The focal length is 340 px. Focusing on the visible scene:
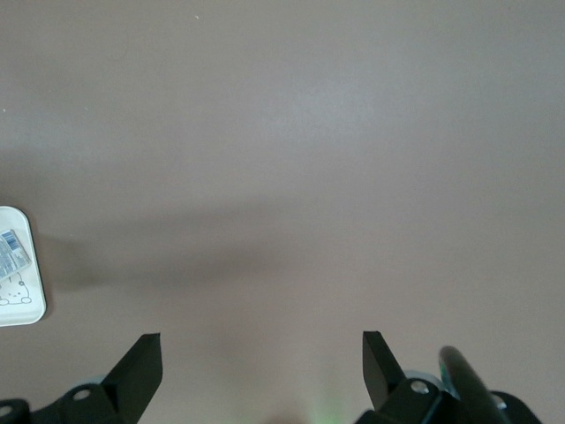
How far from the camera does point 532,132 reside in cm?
59.2

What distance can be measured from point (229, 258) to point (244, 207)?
99 millimetres

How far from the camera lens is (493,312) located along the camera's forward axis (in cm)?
65.1

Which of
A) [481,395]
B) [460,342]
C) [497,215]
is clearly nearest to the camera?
[481,395]

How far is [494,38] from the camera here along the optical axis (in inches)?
22.18

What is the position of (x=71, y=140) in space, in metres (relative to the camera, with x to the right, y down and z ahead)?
(-0.366, -0.126, 0.581)

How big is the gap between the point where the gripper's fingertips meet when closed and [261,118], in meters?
0.472

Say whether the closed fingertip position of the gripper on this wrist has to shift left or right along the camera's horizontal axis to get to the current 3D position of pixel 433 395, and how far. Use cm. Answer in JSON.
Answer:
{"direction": "right", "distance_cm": 5.6}

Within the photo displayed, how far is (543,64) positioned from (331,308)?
56.0 centimetres

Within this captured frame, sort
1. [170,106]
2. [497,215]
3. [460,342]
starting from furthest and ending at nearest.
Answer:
[460,342] > [497,215] > [170,106]

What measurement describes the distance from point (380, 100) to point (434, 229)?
25.1 cm

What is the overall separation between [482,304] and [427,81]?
0.426 m

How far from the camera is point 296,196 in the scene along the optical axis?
1.985 ft

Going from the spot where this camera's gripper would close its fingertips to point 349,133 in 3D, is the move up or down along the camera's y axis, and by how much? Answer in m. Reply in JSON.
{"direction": "up", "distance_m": 0.197}

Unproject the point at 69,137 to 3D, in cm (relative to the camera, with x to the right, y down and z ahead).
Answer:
(-36.9, -13.0, 58.0)

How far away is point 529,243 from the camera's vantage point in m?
0.628

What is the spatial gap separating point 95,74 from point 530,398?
3.351 feet

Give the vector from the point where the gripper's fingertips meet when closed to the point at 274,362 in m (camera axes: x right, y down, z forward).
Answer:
(-0.008, 0.230, 0.498)

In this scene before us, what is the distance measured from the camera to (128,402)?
11.8 cm

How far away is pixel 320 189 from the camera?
1.980ft

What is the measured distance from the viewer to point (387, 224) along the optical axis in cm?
61.7

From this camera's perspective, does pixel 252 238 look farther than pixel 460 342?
No

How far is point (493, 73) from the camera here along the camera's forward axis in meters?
0.573

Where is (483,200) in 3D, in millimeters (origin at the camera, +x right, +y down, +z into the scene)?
(358, -24, 612)

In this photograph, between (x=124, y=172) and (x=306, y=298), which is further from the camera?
(x=306, y=298)

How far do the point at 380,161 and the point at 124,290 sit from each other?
1.710 feet

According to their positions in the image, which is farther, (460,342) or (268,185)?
(460,342)
